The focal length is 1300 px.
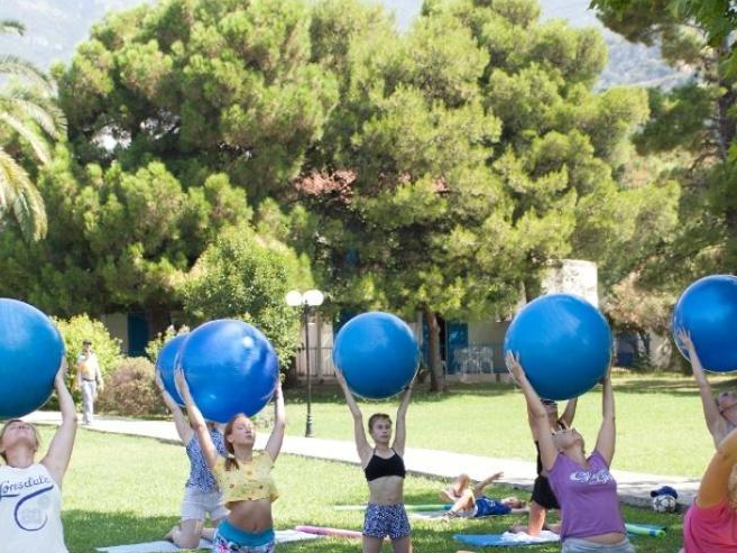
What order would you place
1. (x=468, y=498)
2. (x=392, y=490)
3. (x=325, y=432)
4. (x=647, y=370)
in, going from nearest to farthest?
(x=392, y=490), (x=468, y=498), (x=325, y=432), (x=647, y=370)

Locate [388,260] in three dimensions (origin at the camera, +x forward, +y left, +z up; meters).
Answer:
(38.53, -0.59, 0.45)

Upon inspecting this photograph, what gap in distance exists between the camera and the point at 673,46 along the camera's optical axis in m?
36.9

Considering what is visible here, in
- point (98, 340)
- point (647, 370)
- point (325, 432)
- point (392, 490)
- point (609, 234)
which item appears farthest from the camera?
point (647, 370)

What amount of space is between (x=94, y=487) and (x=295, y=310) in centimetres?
1767

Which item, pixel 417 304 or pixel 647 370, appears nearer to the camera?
pixel 417 304

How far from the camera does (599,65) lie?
41971mm

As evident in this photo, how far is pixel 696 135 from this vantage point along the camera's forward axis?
38691 mm

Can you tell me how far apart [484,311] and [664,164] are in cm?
2306

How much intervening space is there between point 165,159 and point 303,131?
13.9 ft

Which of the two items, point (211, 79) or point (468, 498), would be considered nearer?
point (468, 498)

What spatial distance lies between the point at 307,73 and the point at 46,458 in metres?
32.3

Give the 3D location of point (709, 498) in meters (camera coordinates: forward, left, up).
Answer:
(5.40, -1.42, -0.93)

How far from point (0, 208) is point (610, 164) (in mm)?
19112

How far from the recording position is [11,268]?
37.6 meters

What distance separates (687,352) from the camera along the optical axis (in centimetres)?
835

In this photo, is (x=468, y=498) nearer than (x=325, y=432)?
Yes

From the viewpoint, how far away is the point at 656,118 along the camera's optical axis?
3865cm

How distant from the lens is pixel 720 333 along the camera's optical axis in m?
8.36

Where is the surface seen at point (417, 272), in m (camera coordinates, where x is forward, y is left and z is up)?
(37.85, -1.43, 0.12)

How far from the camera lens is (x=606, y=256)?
4098 centimetres

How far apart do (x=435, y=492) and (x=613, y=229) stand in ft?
80.5

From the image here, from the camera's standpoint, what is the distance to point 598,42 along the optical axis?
41512mm
